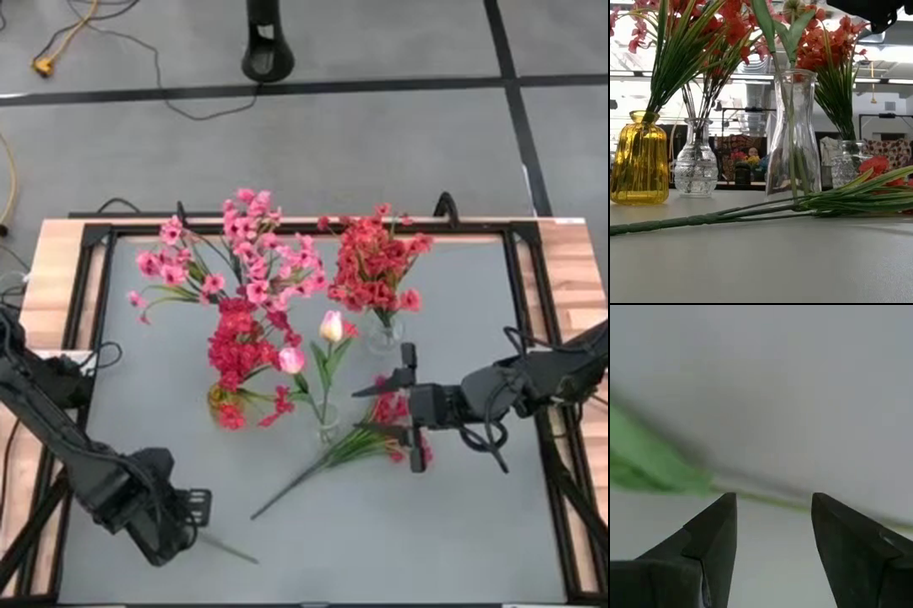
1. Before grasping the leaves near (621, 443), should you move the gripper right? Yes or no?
no
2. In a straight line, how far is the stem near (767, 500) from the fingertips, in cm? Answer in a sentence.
The distance from the fingertips to the stem near (767, 500) is 4.9 cm.
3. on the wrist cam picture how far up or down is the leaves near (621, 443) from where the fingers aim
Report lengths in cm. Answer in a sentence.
The gripper-frame vertical offset from the gripper line to the leaves near (621, 443) comes out to 2.0 cm up.
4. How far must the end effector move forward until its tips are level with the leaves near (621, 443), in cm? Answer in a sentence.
Moving straight along its axis, the tool tip reaches the level of the leaves near (621, 443) after 2.3 cm.
